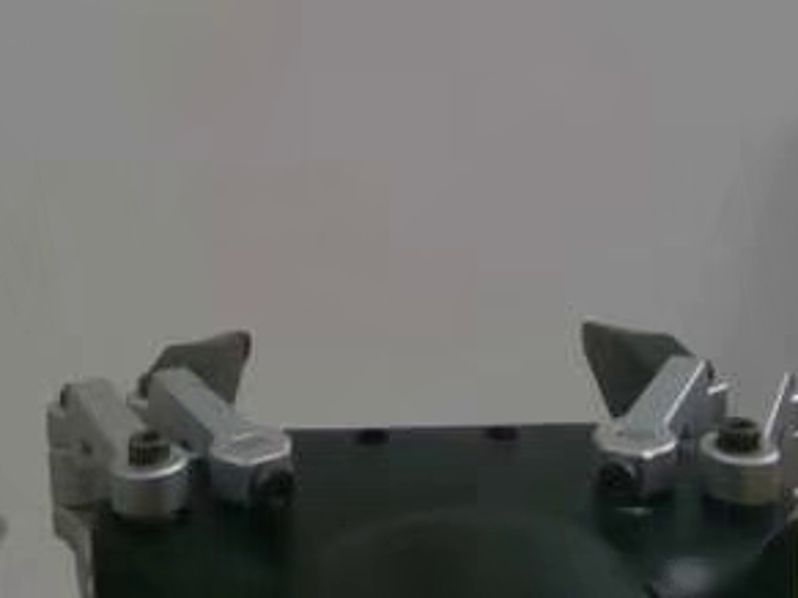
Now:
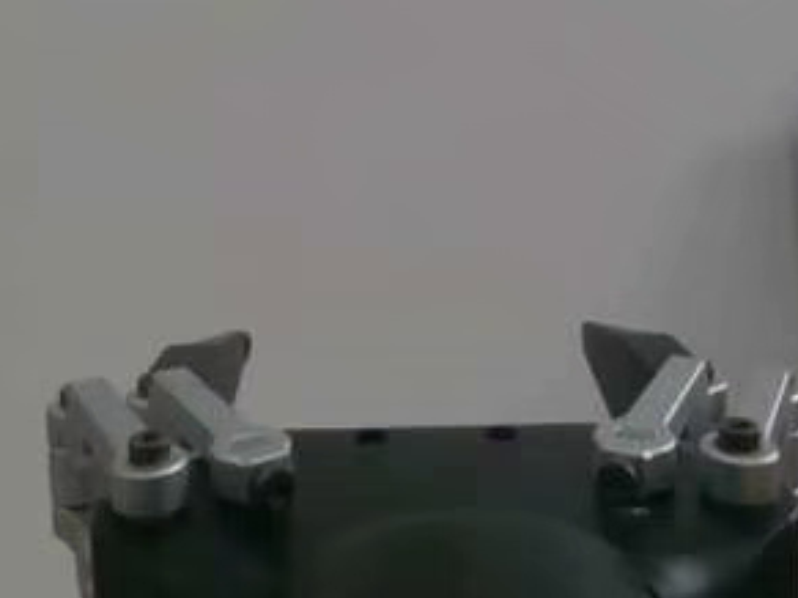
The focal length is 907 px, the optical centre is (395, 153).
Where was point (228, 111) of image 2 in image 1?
[293, 130]
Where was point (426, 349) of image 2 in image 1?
[507, 358]
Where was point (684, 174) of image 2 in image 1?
[759, 162]
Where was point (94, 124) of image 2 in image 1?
[162, 153]
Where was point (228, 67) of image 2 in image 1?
[290, 86]
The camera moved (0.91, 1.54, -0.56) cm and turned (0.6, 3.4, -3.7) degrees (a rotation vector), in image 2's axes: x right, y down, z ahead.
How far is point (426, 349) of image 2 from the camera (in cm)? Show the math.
Same point in image 1: (507, 358)
Lens distortion: small
Corrected for the turn = (507, 358) rotated by (-0.6, -3.4, 3.7) degrees = (439, 372)
Disparity in y = 372 - 349 = 23 px
Pixels from centre = 372 - 153 = 219 px
Depth = (focal length * move down - pixels from centre * move ahead) / disparity = (907 * 1.54 - 219 * (-0.56)) / 23 = (1396.78 - (-122.64)) / 23 = 1519.42 / 23 = 66.1 cm
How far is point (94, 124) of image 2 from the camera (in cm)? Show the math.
Same point in image 1: (162, 153)
Lens distortion: small
Corrected for the turn = (162, 153) rotated by (-0.6, -3.4, 3.7) degrees = (104, 146)
Disparity in y = 146 - 124 = 22 px
Pixels from centre = 146 - 153 = -7 px
Depth = (focal length * move down - pixels from centre * move ahead) / disparity = (907 * 1.54 - (-7) * (-0.56)) / 22 = (1396.78 - 3.92) / 22 = 1392.86 / 22 = 63.3 cm
